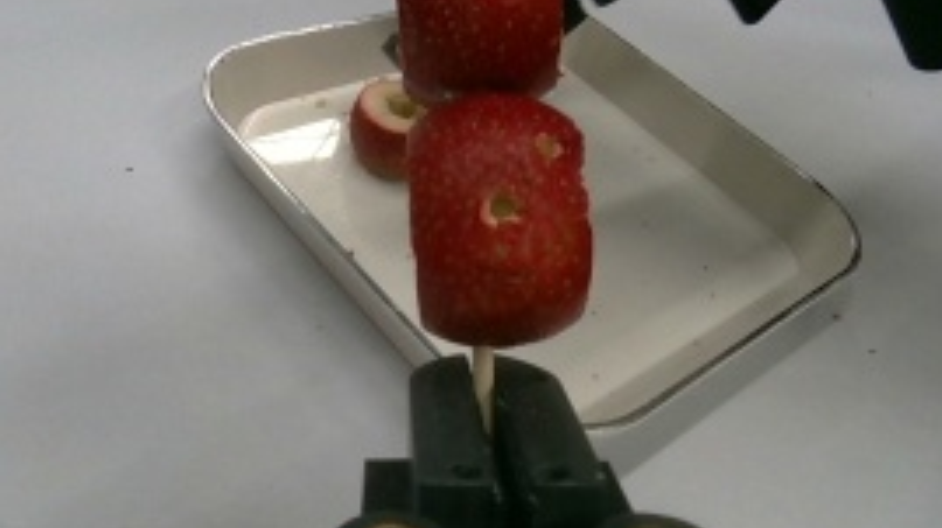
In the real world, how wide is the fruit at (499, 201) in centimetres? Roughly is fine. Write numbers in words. two centimetres
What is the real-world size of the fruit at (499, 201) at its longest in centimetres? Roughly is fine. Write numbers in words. three centimetres
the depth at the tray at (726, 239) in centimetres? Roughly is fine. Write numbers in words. twenty-three centimetres
